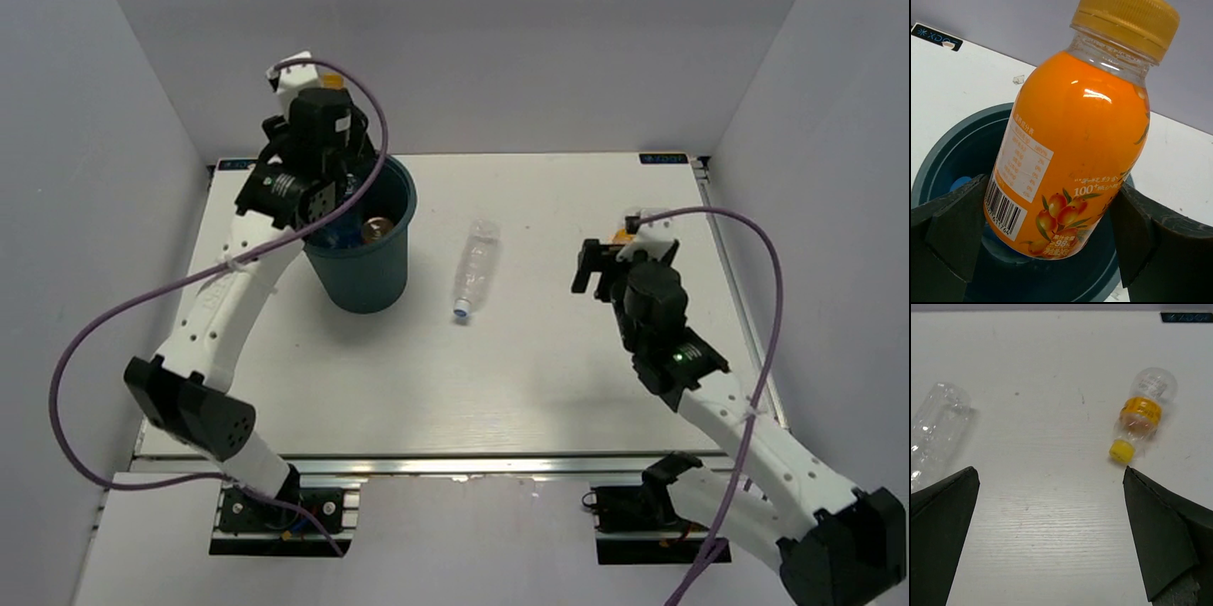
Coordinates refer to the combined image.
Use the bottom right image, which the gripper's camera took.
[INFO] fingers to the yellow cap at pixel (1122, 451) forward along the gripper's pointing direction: 0.145 m
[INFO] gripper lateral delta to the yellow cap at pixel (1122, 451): 0.087 m to the right
